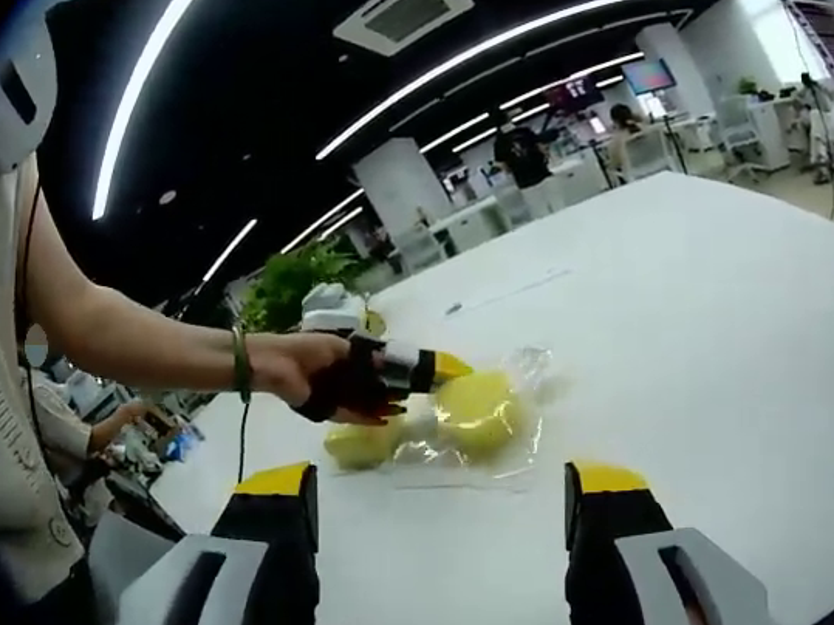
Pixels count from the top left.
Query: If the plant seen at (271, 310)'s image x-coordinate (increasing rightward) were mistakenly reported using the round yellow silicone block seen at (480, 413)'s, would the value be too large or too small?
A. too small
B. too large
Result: B.
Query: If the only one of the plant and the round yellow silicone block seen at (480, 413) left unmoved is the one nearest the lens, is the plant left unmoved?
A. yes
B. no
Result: B.
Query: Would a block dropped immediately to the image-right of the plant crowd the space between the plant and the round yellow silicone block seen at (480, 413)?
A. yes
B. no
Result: A.
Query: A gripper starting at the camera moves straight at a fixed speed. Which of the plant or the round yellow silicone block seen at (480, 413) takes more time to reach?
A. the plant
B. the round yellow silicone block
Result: A.
